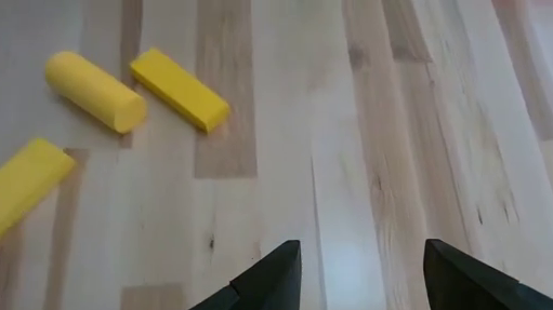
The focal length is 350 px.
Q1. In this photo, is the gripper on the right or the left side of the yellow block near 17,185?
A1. right

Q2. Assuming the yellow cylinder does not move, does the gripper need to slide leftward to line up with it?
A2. Yes

